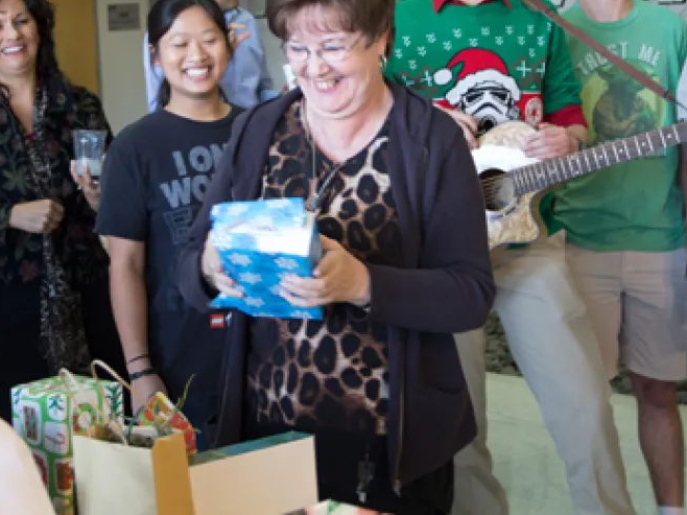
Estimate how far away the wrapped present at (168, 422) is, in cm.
203.9
